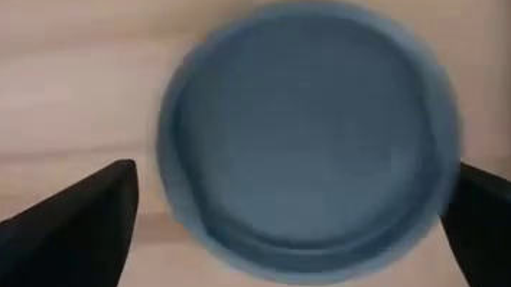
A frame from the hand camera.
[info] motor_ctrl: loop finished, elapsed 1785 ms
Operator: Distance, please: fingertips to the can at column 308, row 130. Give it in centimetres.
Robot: That's about 1.2 centimeters.
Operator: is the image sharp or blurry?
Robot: pretty blurry
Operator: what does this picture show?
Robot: a round, dark blue-grey dish or lid-like object on a light wooden surface, with black gripper fingers on either side.
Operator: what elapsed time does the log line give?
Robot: 1785 ms
